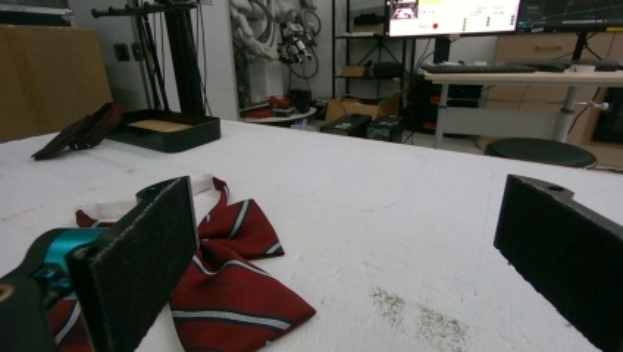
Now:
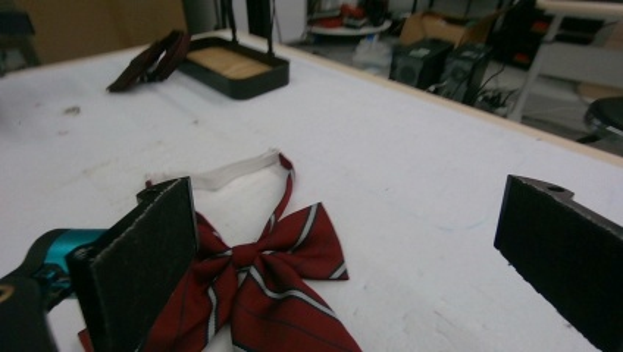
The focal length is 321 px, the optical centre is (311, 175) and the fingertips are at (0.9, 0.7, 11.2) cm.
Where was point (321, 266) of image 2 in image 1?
[257, 245]
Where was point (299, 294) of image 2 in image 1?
[236, 262]
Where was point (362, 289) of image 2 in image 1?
[297, 259]
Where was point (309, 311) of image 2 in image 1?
[245, 273]
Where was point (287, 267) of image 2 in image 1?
[224, 247]
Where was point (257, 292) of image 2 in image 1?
[196, 271]
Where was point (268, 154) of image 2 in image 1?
[202, 179]
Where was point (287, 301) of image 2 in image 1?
[224, 269]
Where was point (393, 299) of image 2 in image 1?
[326, 261]
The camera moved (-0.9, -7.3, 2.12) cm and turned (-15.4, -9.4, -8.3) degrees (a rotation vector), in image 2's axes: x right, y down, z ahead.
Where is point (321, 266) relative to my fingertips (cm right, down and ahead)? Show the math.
Match in image 1: (257, 245)
Lens distortion: small
Without the rotation = (257, 245) rotated by (15.4, 9.4, 8.3) degrees = (308, 153)
Disparity in y = 153 - 266 = -113 px
Pixels from centre = 153 - 175 = -22 px
Depth = (focal length * move down - pixels from centre * move ahead) / disparity = (321 * (-7.3) - (-22) * 2.12) / (-113) = (-2343.3 - (-46.64)) / (-113) = -2296.66 / (-113) = 20.3 cm
Right of the camera = (x - centre x) * depth / focal length = (321 - 311) * 20.3 / 321 = 0.6 cm
Down from the camera = (y - centre y) * depth / focal length = (266 - 175) * 20.3 / 321 = 5.8 cm
From the fingertips = (right, down, depth) - fingertips = (0.6, 5.8, 20.3) - (0.9, 0.7, 11.2) = (-0.3, 5.1, 9.1) cm
Between the fingers? no
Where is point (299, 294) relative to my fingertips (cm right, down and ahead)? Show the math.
Match in image 1: (236, 262)
Lens distortion: small
Without the rotation = (236, 262) rotated by (15.4, 9.4, 8.3) degrees = (287, 165)
Disparity in y = 165 - 294 = -129 px
Pixels from centre = 165 - 175 = -10 px
Depth = (focal length * move down - pixels from centre * move ahead) / disparity = (321 * (-7.3) - (-10) * 2.12) / (-129) = (-2343.3 - (-21.2)) / (-129) = -2322.1 / (-129) = 18.0 cm
Right of the camera = (x - centre x) * depth / focal length = (299 - 311) * 18.0 / 321 = -0.7 cm
Down from the camera = (y - centre y) * depth / focal length = (294 - 175) * 18.0 / 321 = 6.7 cm
From the fingertips = (right, down, depth) - fingertips = (-0.7, 6.7, 18.0) - (0.9, 0.7, 11.2) = (-1.6, 6.0, 6.8) cm
Between the fingers? no
